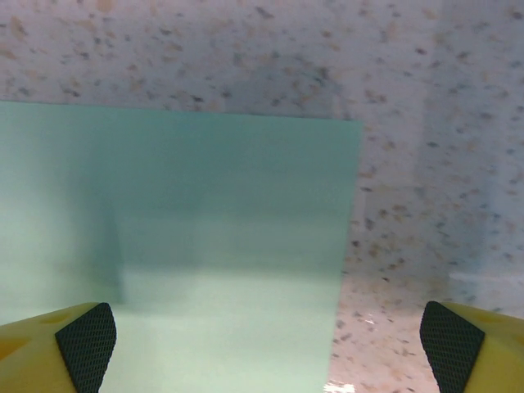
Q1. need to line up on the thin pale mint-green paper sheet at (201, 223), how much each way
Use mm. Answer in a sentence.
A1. To aim the arm at the thin pale mint-green paper sheet, jog it 20 mm left and 24 mm up.

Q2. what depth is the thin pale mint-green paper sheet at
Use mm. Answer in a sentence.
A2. The thin pale mint-green paper sheet appears at a camera distance of 95 mm.

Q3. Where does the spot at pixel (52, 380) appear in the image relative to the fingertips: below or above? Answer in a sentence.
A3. In the image, the spot at pixel (52, 380) is below the fingertips.

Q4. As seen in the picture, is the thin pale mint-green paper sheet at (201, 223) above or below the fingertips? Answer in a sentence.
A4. The thin pale mint-green paper sheet at (201, 223) appears above the fingertips in the picture.

